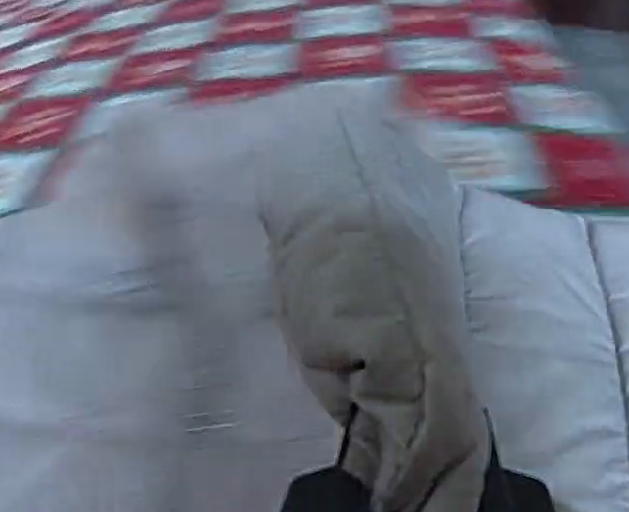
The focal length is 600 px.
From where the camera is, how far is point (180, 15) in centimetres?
69.6

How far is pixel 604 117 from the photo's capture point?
18.13 inches

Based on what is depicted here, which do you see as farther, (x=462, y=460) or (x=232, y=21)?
(x=232, y=21)

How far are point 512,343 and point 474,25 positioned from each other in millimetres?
468

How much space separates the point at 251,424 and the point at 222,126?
206 mm

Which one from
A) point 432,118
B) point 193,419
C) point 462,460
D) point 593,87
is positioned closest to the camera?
point 462,460

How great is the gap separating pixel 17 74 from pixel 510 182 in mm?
552

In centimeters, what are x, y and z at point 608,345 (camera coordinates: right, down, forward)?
(13.7, 4.2, 25.5)

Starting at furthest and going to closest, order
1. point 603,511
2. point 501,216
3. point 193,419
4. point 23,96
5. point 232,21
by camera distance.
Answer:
point 232,21
point 23,96
point 501,216
point 193,419
point 603,511

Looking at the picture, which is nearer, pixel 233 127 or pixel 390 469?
pixel 390 469

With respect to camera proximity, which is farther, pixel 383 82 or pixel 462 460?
pixel 383 82

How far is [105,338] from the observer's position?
0.962 ft

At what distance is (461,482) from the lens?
0.09 metres

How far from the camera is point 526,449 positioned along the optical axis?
0.727 feet

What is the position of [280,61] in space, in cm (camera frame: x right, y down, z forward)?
(-3.7, -18.8, 56.0)

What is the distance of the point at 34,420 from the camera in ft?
0.84

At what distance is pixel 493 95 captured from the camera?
488mm

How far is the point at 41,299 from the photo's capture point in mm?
316

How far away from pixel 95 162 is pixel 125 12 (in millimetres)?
484

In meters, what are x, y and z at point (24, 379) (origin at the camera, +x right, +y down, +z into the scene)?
(-0.150, 0.060, 0.276)

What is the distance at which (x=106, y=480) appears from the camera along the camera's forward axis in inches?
9.14

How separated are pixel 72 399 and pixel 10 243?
0.14 meters

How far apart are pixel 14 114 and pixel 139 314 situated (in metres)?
0.35
